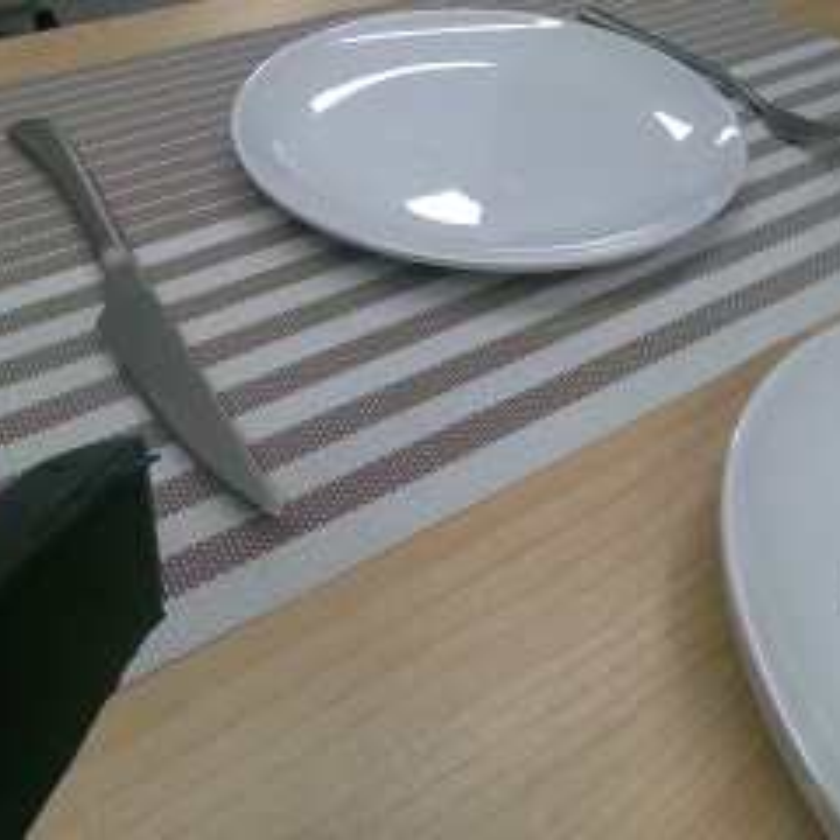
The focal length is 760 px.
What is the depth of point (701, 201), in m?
0.27
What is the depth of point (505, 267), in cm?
23.8
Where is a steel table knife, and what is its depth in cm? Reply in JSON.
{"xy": [145, 323], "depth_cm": 23.2}
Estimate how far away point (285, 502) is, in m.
0.20
